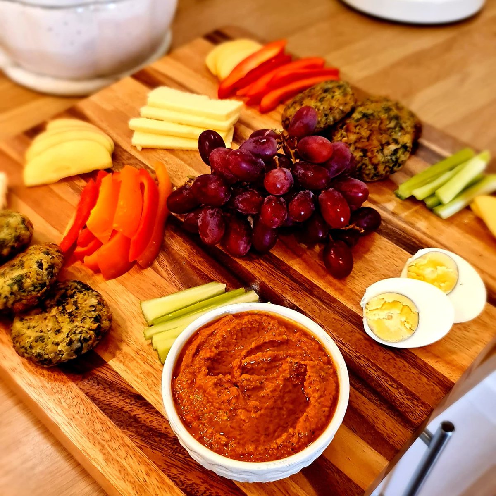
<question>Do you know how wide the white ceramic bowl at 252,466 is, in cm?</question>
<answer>9.9 cm</answer>
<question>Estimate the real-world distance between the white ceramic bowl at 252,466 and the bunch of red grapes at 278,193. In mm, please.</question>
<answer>178 mm</answer>
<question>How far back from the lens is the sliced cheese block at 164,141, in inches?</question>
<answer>23.9 in</answer>
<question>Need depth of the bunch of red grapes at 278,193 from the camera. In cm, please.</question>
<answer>50.1 cm</answer>
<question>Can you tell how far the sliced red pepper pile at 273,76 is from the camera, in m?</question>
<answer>0.657 m</answer>
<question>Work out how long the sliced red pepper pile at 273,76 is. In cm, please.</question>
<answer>10.1 cm</answer>
